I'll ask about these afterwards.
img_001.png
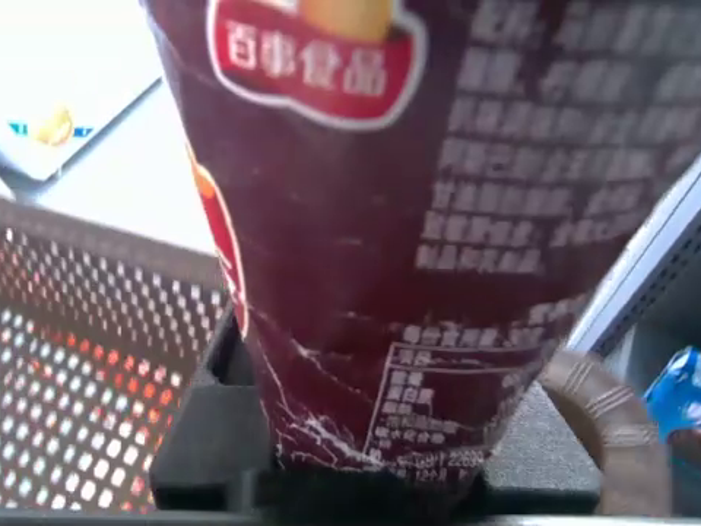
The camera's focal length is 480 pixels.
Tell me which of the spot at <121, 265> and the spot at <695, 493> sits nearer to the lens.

The spot at <121, 265>.

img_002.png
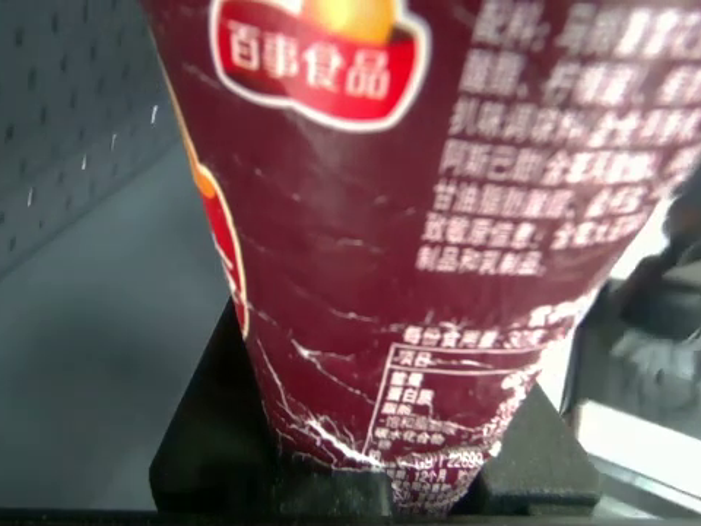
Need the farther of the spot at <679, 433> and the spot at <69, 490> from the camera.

The spot at <679, 433>.

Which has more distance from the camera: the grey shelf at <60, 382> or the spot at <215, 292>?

The spot at <215, 292>.

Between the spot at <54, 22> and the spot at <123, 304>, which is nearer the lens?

The spot at <54, 22>.

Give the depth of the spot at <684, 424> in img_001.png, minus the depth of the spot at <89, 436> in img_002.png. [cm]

21.0 centimeters.

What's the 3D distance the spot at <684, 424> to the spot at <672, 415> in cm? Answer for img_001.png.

Approximately 1.0 centimeters.

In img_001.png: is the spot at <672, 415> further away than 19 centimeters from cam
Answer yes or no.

Yes.

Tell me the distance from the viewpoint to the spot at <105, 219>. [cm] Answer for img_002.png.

Approximately 34.1 centimeters.

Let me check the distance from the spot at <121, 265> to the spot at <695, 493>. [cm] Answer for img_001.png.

Approximately 52.6 centimeters.

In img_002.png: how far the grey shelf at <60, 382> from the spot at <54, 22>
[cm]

Approximately 20.1 centimeters.

